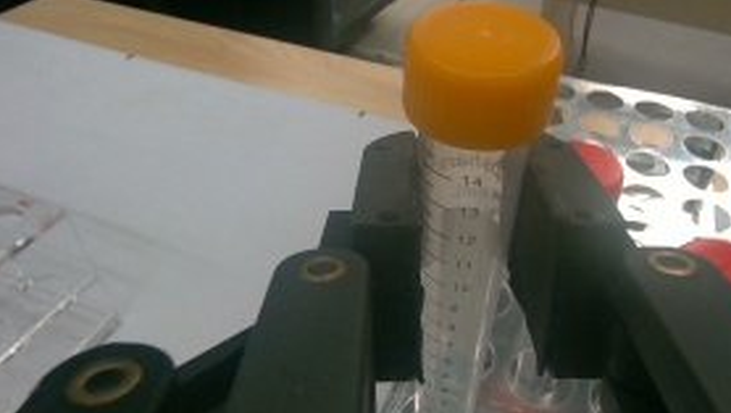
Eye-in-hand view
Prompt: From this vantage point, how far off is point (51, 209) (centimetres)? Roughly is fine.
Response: That's 23 cm.

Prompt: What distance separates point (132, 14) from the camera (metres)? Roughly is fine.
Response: Approximately 0.57 m.

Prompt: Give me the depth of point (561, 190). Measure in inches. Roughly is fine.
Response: It's 3 in away.

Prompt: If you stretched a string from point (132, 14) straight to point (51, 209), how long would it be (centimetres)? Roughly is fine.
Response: roughly 40 cm

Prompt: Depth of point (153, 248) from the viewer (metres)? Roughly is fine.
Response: Its depth is about 0.31 m.

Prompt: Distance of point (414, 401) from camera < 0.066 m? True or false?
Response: False.

